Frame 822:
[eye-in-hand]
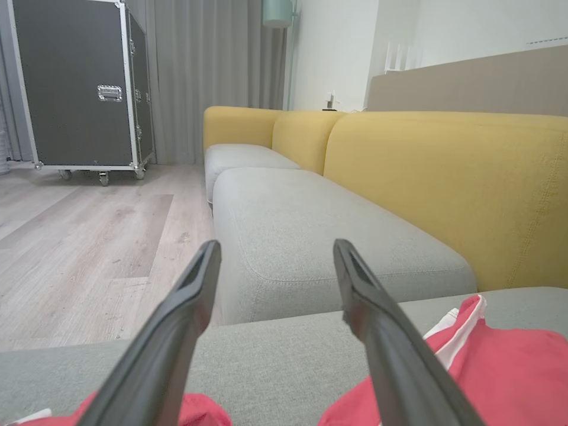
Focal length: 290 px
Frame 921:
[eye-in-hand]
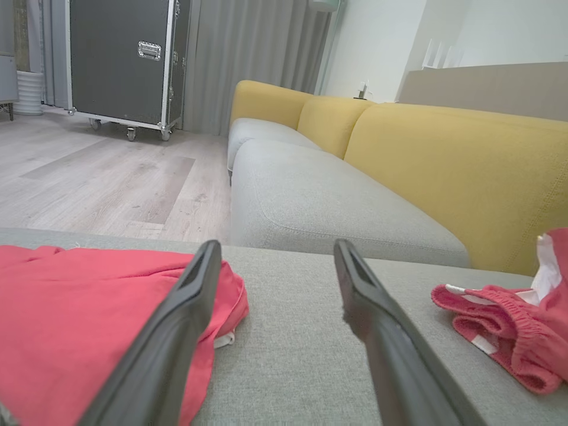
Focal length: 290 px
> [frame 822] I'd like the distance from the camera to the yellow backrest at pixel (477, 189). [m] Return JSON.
{"answer_m": 0.736}
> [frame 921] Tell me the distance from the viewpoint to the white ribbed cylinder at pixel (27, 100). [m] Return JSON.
{"answer_m": 2.348}
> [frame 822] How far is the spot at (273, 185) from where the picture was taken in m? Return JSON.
{"answer_m": 1.116}
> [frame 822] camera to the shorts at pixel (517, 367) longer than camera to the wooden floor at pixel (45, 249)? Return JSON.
{"answer": false}
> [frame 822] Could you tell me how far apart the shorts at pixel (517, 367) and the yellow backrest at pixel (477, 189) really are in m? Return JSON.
{"answer_m": 0.568}
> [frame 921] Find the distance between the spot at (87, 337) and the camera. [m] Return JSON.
{"answer_m": 0.146}
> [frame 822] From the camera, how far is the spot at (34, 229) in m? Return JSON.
{"answer_m": 1.395}
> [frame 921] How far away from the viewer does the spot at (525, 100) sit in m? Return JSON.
{"answer_m": 1.037}
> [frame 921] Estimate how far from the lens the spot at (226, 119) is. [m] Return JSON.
{"answer_m": 3.433}
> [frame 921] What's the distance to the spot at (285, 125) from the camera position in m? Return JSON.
{"answer_m": 2.706}
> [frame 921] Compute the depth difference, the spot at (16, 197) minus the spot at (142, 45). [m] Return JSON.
{"answer_m": -0.987}
